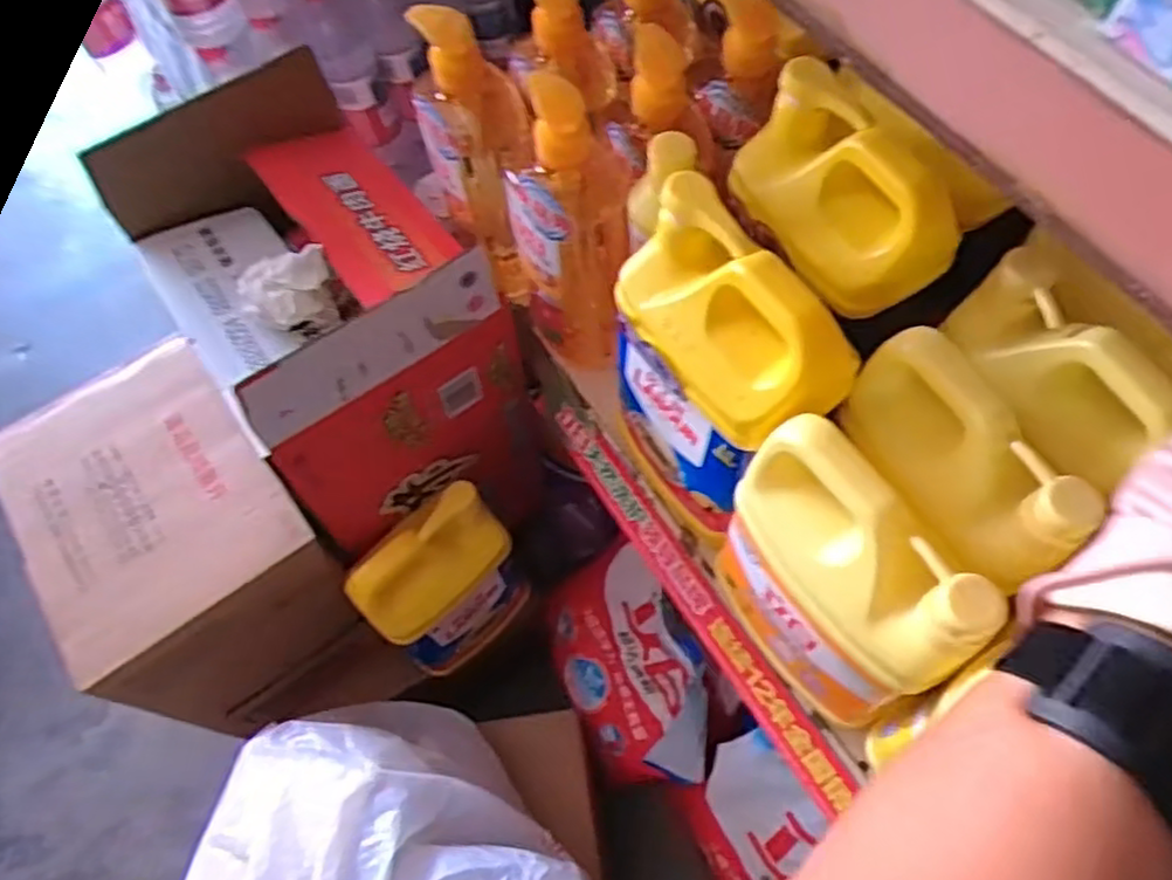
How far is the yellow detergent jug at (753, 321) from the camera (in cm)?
51.6
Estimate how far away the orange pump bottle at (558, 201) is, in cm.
60.6
